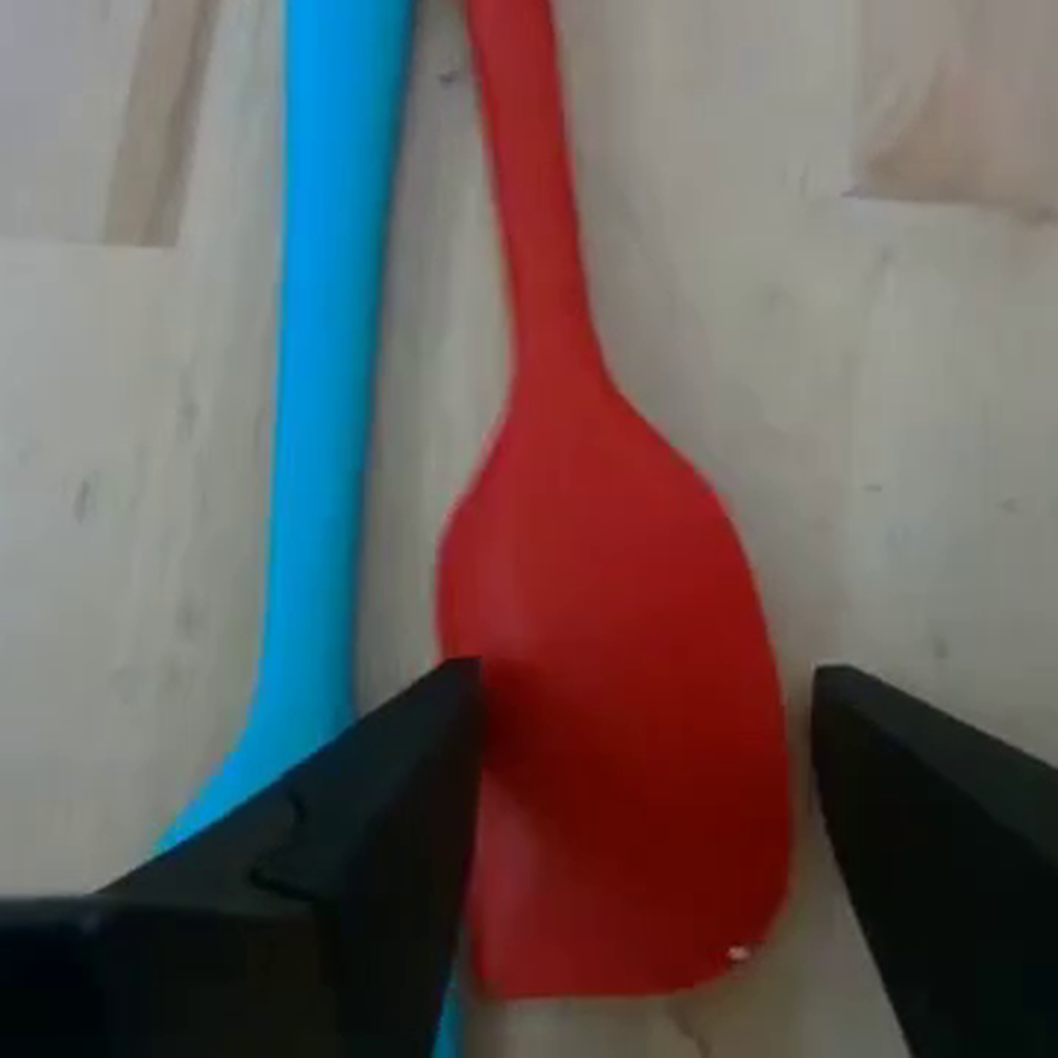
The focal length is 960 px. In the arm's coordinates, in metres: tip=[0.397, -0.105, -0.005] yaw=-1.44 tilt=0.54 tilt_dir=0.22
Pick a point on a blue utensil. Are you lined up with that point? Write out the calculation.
Blue utensil: pixel (318, 442)
Spot straight below the gripper: (648, 704)
Offset right in the image ≈ -0.034 m
Offset up in the image ≈ 0.026 m
Image right, in the arm's axes = (cos(yaw), sin(yaw)) = (cos(-1.44), sin(-1.44)) = (0.130, -0.991)
Image up, in the arm's axes = (-sin(yaw), cos(yaw)) = (0.991, 0.130)
Move = offset right × image right + offset up × image up = -0.034 × (0.130, -0.991) + 0.026 × (0.991, 0.130) = (0.021, 0.037) m
Goal = tip + move = (0.397, -0.105) + (0.021, 0.037) = (0.418, -0.068) m
Distance to move = √(0.021² + 0.037²) = 0.043 m
Lined up (within 0.02 m)? 0.043 ≥ 0.02, so no
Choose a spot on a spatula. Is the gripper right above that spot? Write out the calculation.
Spatula: pixel (598, 662)
Spot straight below the gripper: (648, 704)
Offset right in the image ≈ -0.006 m
Offset up in the image ≈ 0.004 m
Image right, in the arm's axes = (cos(yaw), sin(yaw)) = (cos(-1.44), sin(-1.44)) = (0.130, -0.991)
Image up, in the arm's axes = (-sin(yaw), cos(yaw)) = (0.991, 0.130)
Move = offset right × image right + offset up × image up = -0.006 × (0.130, -0.991) + 0.004 × (0.991, 0.130) = (0.003, 0.006) m
Goal = tip + move = (0.397, -0.105) + (0.003, 0.006) = (0.400, -0.099) m
Distance to move = √(0.003² + 0.006²) = 0.007 m
Lined up (within 0.02 m)? 0.007 < 0.02, so yes
